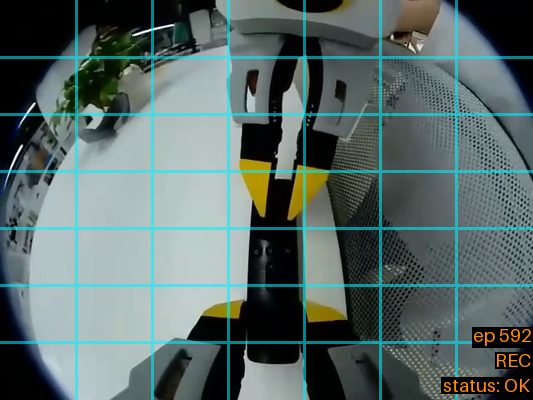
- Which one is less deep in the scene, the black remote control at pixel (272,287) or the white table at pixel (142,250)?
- It's the black remote control.
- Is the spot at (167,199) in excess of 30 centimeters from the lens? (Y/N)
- N
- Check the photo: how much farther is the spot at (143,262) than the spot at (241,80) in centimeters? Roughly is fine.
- by 7 centimeters
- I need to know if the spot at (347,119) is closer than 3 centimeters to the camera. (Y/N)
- N
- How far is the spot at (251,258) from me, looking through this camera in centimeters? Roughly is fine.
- About 12 centimeters.
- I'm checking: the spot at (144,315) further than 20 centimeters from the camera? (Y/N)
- N
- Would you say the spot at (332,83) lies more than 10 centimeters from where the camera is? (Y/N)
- N
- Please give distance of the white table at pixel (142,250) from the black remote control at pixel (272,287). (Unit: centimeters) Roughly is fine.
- About 15 centimeters apart.
